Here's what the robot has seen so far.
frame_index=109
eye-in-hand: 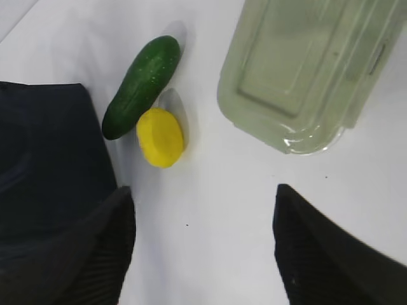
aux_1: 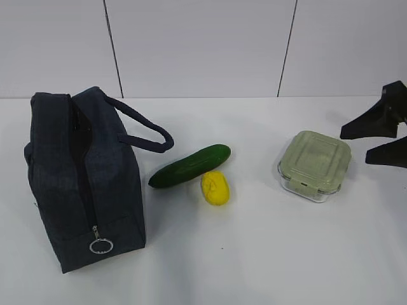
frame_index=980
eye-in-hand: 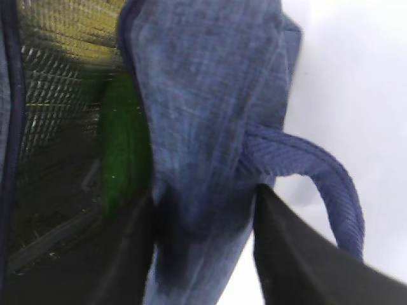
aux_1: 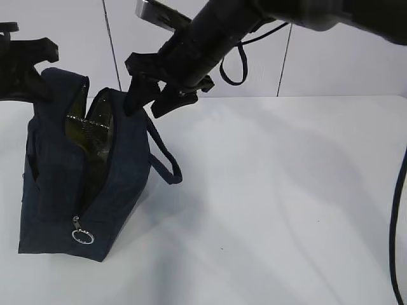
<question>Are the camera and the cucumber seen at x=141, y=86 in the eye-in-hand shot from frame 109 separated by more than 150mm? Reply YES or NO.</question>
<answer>YES</answer>
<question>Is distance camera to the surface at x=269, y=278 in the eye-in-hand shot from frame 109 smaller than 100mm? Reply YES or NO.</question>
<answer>NO</answer>
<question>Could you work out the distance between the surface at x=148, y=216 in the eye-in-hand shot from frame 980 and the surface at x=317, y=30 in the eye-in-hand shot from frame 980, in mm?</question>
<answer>246mm</answer>
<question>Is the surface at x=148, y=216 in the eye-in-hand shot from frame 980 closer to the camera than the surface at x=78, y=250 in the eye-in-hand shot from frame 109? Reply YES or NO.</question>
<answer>NO</answer>
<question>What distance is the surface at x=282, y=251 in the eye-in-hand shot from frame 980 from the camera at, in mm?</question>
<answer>80mm</answer>
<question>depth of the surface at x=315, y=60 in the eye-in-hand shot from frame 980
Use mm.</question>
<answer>277mm</answer>
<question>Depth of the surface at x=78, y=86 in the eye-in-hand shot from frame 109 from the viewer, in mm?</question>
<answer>487mm</answer>
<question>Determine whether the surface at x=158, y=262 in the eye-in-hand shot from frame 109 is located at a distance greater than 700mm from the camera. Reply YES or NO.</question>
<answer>NO</answer>
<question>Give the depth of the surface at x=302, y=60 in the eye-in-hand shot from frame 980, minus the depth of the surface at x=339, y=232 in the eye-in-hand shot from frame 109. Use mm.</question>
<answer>199mm</answer>
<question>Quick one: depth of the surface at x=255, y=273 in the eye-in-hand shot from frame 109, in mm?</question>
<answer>295mm</answer>
